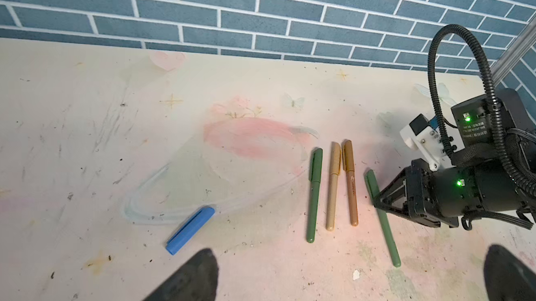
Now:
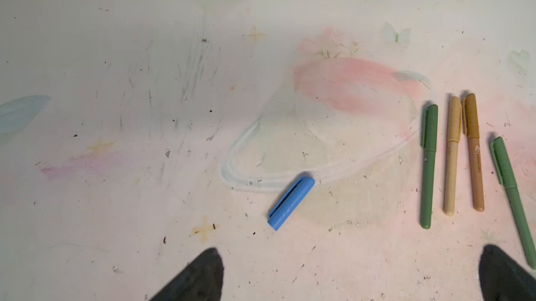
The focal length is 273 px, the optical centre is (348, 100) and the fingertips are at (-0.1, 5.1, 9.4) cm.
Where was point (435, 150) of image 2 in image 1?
[319, 181]
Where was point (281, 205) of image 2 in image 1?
[179, 233]
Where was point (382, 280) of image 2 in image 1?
[271, 289]
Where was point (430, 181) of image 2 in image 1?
[315, 205]
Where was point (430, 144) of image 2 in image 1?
[316, 177]
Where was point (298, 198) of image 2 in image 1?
[196, 227]
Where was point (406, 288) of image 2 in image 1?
[292, 294]
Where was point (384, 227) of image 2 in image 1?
[275, 245]
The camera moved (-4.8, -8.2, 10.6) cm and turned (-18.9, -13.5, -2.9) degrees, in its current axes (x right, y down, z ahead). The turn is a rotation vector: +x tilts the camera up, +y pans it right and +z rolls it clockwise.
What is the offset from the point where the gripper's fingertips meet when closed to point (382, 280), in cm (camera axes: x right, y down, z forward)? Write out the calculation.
In image 1: (271, 289)
Lens distortion: small
With the camera's turn undone = (271, 289) rotated by (18.9, 13.5, 2.9) degrees = (338, 171)
Parallax in y = 171 − 280 = -109 px
Pixels from centre = 171 − 100 = 71 px
Depth = (focal length × move down − pixels from centre × move ahead) / parallax = (273 × (-8.2) − 71 × 10.6) / (-109) = (-2238.6 − 752.6) / (-109) = -2991.2 / (-109) = 27.4 cm
Right of the camera ≈ 3.4 cm
Down from the camera ≈ 16.8 cm
From the fingertips = (right, down, depth) − fingertips = (3.4, 16.8, 27.4) − (-0.1, 5.1, 9.4) = (3.5, 11.7, 18.0) cm
Would the fingertips close on that exact spot? no
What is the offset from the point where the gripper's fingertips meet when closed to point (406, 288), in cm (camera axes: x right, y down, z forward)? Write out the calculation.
In image 1: (292, 294)
Lens distortion: small
With the camera's turn undone = (292, 294) rotated by (18.9, 13.5, 2.9) degrees = (355, 177)
Parallax in y = 177 − 288 = -111 px
Pixels from centre = 177 − 100 = 77 px
Depth = (focal length × move down − pixels from centre × move ahead) / parallax = (273 × (-8.2) − 77 × 10.6) / (-111) = (-2238.6 − 816.2) / (-111) = -3054.8 / (-111) = 27.5 cm
Right of the camera ≈ 5.9 cm
Down from the camera ≈ 17.6 cm
From the fingertips = (right, down, depth) − fingertips = (5.9, 17.6, 27.5) − (-0.1, 5.1, 9.4) = (6.0, 12.5, 18.1) cm
Would the fingertips close on that exact spot? no
